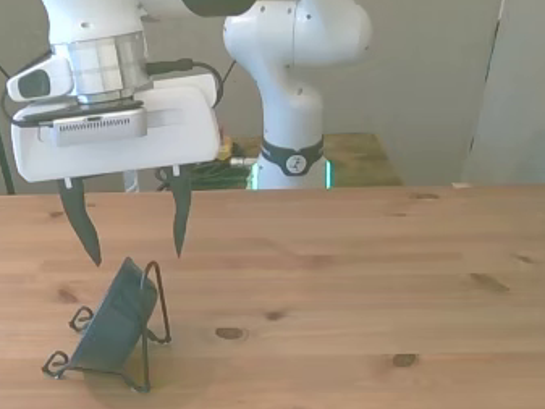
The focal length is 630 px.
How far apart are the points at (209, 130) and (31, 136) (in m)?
0.171
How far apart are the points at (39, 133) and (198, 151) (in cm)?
15.4
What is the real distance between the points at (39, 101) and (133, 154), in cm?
9.9
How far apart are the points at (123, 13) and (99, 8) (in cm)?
2.3
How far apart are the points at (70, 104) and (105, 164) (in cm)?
6.5
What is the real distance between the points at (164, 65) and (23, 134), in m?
0.150
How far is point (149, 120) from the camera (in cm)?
59.8
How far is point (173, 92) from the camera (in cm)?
58.4
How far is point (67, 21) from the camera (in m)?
0.547
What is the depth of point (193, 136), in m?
0.598
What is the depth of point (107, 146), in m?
0.607
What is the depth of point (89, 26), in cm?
54.4
